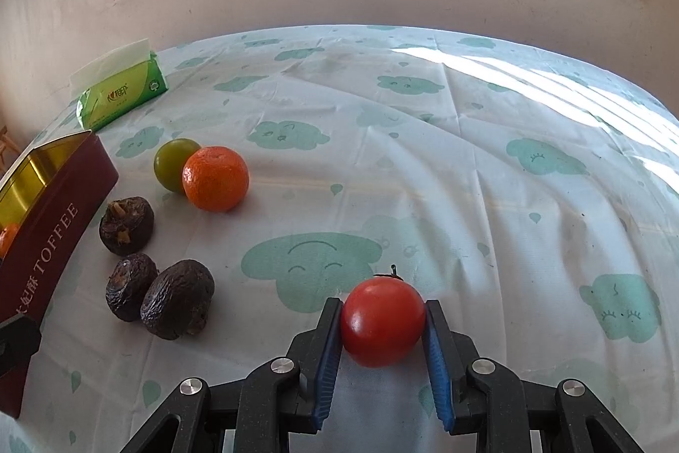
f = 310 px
If the red tomato seen at <384, 310> tows the dark fruit seen at <176, 303> behind it, which way is the pair heading in the image, left or right?
a) left b) right
Answer:
b
To get the green tomato seen at <173, 154> sharp after focusing on the dark fruit seen at <176, 303>, would the focus have to move closer in?
a) no b) yes
Answer:
a
After flipping this image so left swaps with right, is the green tomato seen at <173, 154> on the left or right?
a) left b) right
Answer:
b
Suppose the red tomato seen at <384, 310> was accidentally set down in the green tomato seen at <173, 154>'s spot. To return it, should it go right or left in this view?
a) right b) left
Answer:
a
Suppose the green tomato seen at <173, 154> and the red tomato seen at <384, 310> traded spots. Would the green tomato seen at <173, 154> then be nearer the camera than the red tomato seen at <384, 310>?
a) yes b) no
Answer:
a
